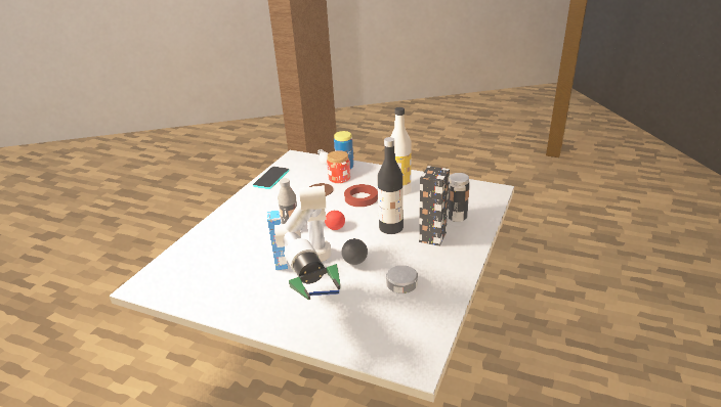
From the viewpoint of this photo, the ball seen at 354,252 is 1.46 m away.
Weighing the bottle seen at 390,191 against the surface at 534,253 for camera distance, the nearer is the bottle seen at 390,191.
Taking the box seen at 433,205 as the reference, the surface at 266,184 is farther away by 0.42 m.
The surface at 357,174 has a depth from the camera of 1.97 m.
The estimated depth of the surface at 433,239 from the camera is 1.56 m.
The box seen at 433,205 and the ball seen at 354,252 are 0.26 m apart.
